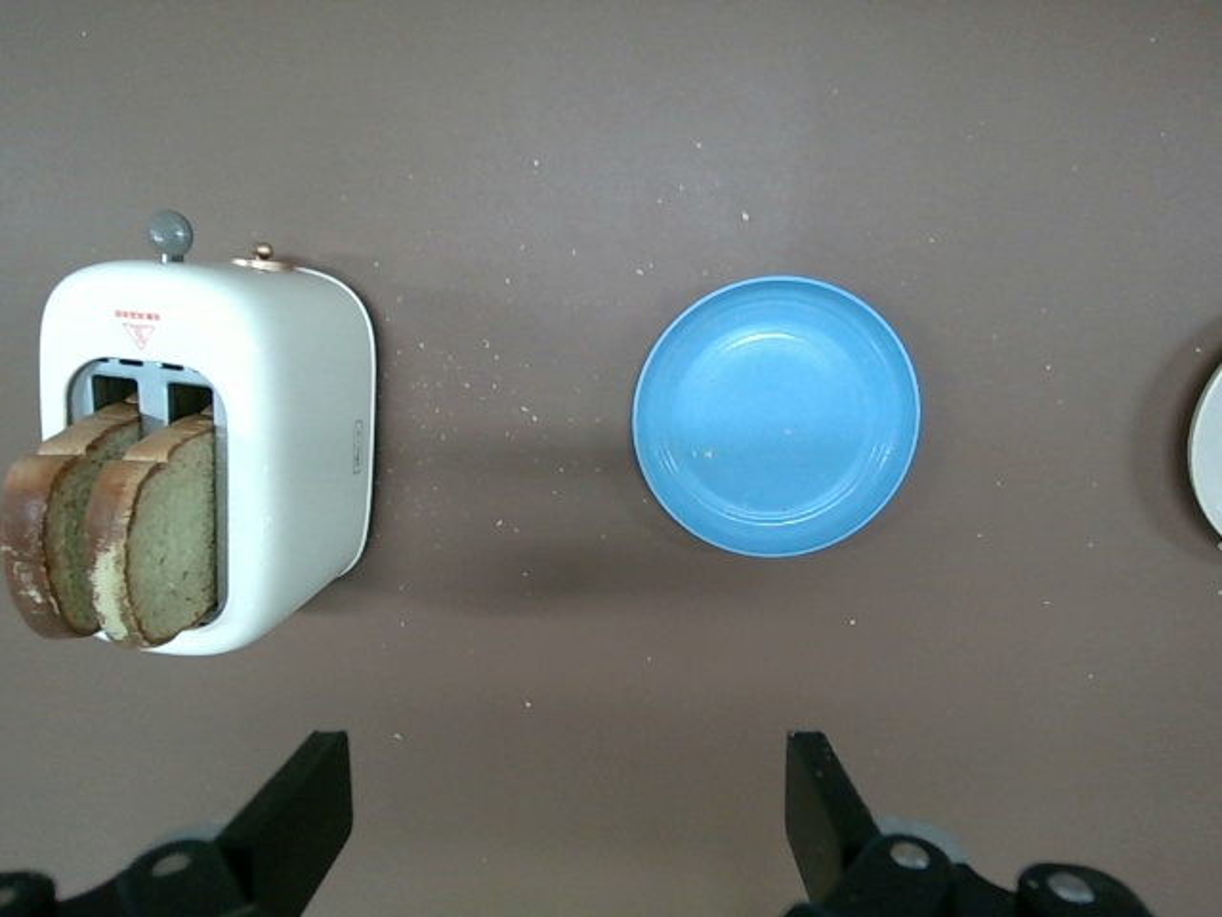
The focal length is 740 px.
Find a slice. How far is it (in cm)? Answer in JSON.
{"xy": [149, 520], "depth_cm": 35.1}
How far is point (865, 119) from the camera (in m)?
0.49
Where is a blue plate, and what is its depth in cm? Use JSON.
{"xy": [778, 400], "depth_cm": 53.0}
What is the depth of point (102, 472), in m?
0.34
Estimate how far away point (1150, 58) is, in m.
0.48
